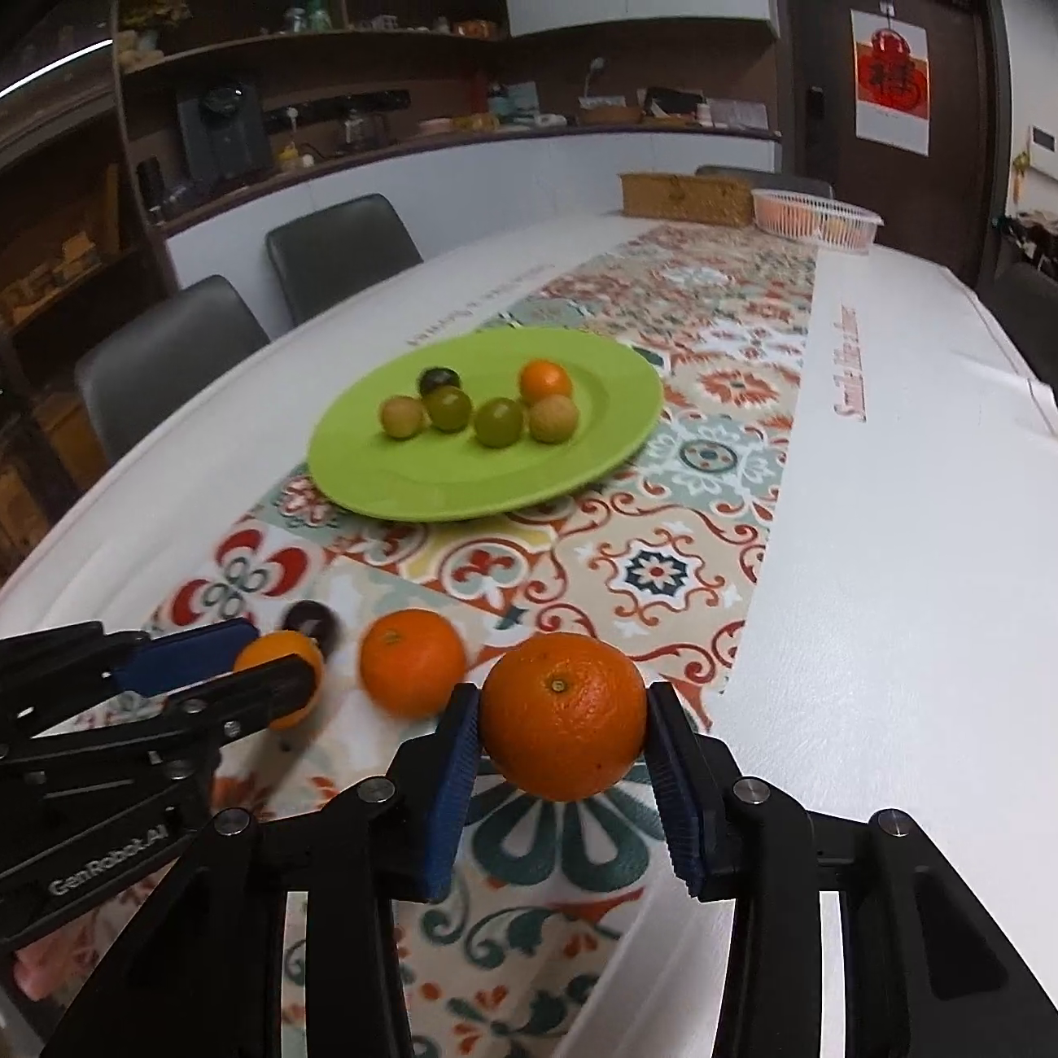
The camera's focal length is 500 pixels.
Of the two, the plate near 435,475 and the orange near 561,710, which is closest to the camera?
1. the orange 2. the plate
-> 1
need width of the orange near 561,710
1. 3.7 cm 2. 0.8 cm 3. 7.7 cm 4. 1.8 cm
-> 1
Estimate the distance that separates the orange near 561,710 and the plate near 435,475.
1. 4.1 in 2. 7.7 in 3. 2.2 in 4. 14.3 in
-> 2
